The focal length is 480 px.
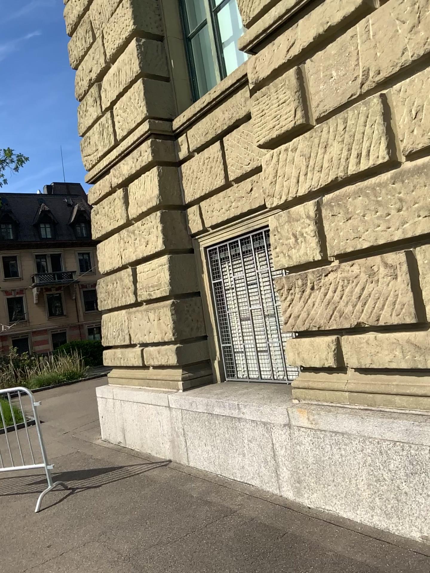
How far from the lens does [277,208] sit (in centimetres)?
375

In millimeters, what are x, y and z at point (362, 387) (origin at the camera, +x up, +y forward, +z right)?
(-722, 3225, 1004)

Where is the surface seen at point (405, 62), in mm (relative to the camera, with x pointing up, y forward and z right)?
(1303, 2863, 1146)

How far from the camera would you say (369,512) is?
3.07 metres

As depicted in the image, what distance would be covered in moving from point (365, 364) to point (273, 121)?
1.98m

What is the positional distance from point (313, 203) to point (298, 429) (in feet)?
5.50

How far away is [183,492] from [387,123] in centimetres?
324

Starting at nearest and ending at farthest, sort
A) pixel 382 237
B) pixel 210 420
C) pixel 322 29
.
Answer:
1. pixel 382 237
2. pixel 322 29
3. pixel 210 420

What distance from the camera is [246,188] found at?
4637 millimetres

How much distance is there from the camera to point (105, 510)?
3.94m

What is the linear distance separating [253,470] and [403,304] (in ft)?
6.34

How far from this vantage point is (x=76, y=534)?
3.59m

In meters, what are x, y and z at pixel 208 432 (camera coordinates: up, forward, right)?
(-1.42, 4.47, -0.05)

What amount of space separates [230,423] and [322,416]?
1.06 m

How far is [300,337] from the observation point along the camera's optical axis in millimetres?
3645

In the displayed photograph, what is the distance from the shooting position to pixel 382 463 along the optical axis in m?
2.98

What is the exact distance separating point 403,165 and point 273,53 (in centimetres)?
150

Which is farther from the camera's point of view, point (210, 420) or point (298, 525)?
point (210, 420)

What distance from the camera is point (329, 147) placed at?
131 inches

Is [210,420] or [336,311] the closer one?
[336,311]

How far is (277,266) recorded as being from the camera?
12.3 ft

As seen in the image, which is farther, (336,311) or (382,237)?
(336,311)

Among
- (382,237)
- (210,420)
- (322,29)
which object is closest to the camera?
(382,237)
